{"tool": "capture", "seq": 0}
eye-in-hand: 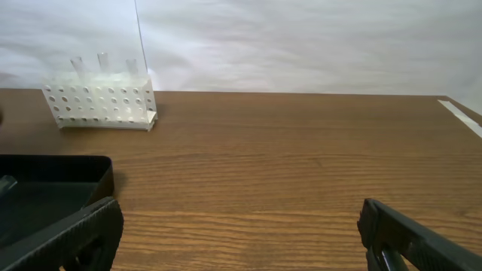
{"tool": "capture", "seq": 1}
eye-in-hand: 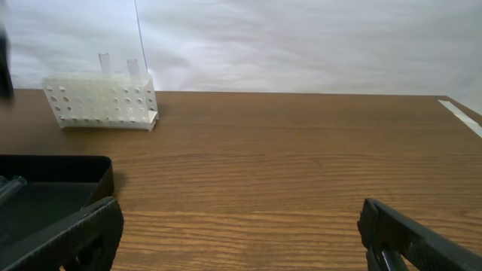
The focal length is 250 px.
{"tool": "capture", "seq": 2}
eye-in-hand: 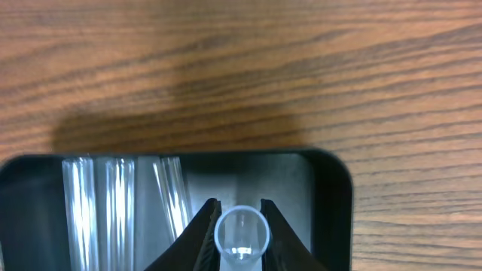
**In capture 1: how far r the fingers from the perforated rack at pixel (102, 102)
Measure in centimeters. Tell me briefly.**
The perforated rack at pixel (102, 102) lies roughly 43.2cm from the fingertips.

